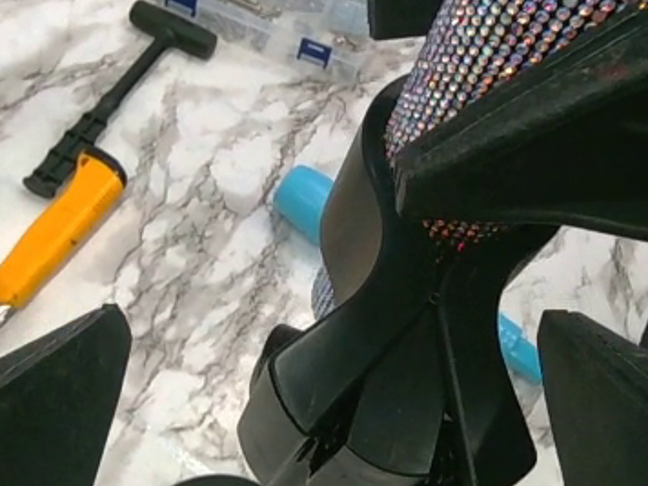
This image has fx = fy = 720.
The off-center distance of the teal microphone at <303, 192> from the gripper centerline is 0.039 meters left.
The side-to-side move that centers the gripper on the orange handle at <97, 182> is 0.176 meters left.
From the lens, the teal microphone at <303, 192> is about 0.503 meters away.
Along the tool axis, the orange handle at <97, 182> sits beyond the tool tip by 0.258 meters.
